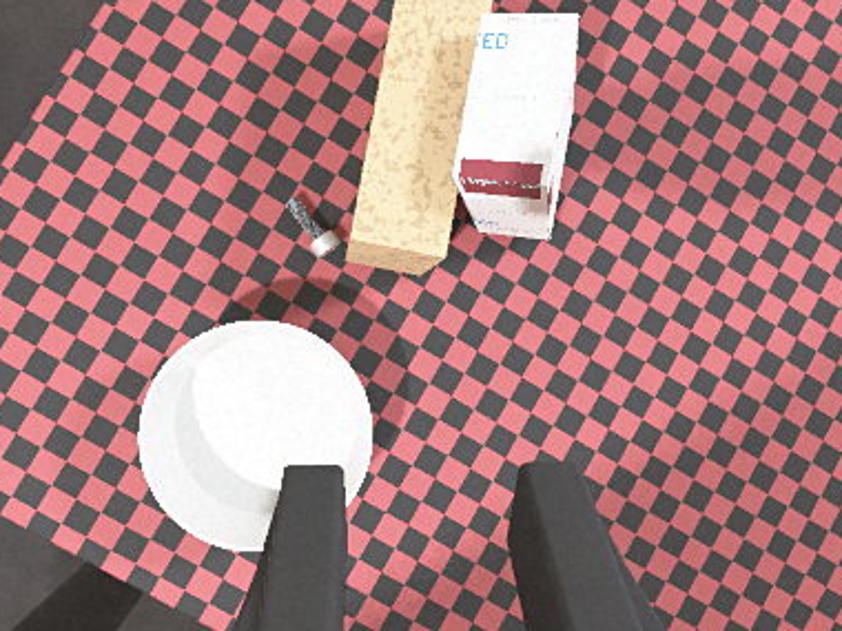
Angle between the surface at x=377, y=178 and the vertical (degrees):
90
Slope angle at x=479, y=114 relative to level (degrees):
22
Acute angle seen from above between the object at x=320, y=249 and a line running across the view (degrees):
52
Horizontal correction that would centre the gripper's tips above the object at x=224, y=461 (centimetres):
5.0
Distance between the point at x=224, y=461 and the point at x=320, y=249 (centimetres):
12.2
